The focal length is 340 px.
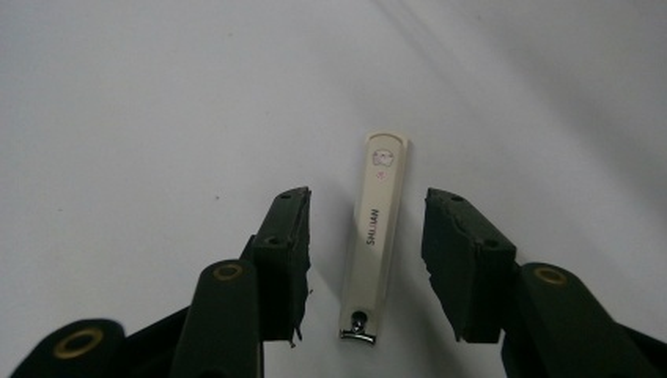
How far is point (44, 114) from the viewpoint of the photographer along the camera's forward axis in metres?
0.149

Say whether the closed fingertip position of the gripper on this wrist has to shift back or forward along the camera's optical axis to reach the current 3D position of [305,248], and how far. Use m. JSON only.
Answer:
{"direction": "back", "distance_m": 0.023}

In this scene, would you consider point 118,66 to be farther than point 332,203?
Yes

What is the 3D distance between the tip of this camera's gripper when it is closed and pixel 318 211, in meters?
0.017

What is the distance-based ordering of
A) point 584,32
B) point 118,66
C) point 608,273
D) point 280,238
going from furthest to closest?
point 118,66 > point 584,32 > point 608,273 > point 280,238

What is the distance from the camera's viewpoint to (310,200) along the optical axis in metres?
0.124

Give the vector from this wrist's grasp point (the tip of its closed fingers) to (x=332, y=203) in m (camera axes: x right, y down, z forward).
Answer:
(-0.009, -0.003, 0.010)

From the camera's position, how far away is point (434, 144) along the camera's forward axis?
0.124m

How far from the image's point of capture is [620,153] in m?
0.115

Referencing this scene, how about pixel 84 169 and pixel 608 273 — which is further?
pixel 84 169

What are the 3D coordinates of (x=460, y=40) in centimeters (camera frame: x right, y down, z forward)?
(5.0, -5.9, 13.3)

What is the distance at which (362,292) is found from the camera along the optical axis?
0.106 meters

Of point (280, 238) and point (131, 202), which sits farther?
point (131, 202)

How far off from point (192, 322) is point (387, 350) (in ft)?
0.240

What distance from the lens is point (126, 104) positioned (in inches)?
5.71

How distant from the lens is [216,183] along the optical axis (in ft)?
0.428

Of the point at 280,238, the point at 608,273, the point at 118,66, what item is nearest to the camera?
the point at 280,238

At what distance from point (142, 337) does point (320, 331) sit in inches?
2.49

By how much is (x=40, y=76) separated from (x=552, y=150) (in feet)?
0.711

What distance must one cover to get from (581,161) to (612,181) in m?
0.011

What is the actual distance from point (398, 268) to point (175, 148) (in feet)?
0.321

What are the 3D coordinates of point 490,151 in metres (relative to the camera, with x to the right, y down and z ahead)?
(0.056, -0.013, 0.120)

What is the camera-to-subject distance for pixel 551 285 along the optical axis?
0.063m

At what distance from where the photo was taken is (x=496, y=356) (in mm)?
103

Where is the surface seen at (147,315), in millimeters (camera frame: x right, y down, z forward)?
(-66, 45, 121)

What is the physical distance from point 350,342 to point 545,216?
77 millimetres

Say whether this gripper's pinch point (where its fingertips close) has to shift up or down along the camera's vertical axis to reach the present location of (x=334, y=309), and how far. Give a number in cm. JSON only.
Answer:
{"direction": "down", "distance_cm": 3.1}
